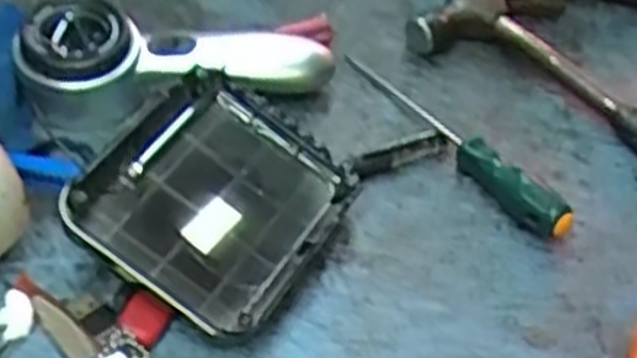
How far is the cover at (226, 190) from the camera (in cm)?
41.1
